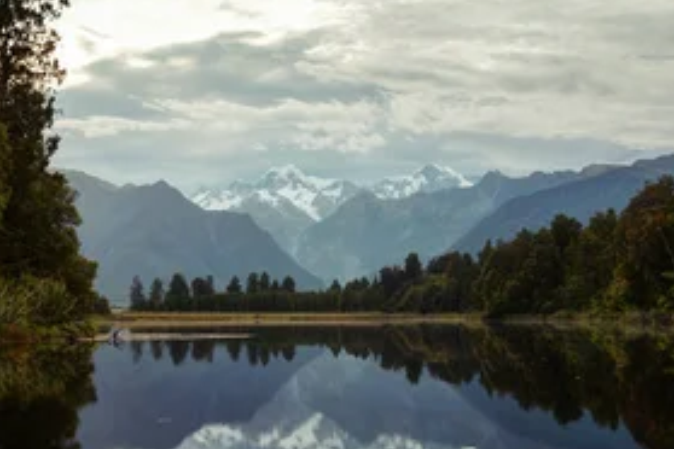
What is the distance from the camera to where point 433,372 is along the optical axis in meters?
34.3

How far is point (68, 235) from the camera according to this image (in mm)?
52362

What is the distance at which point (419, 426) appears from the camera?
719 inches

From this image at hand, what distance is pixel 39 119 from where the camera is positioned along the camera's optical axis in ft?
173

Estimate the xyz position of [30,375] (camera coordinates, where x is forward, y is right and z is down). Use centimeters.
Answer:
(2674, -906, 446)

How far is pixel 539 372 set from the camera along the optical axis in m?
31.3

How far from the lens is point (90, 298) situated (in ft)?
189

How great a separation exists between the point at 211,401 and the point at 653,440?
12.6 m

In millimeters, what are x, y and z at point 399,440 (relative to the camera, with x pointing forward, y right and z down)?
(16263, 1117, 3867)

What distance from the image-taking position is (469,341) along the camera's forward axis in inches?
2775

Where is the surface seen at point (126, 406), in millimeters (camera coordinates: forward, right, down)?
(21712, -5040, 4372)

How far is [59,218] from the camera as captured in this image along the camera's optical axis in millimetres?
52351

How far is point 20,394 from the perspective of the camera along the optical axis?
68.7 feet

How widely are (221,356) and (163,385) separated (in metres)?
19.5
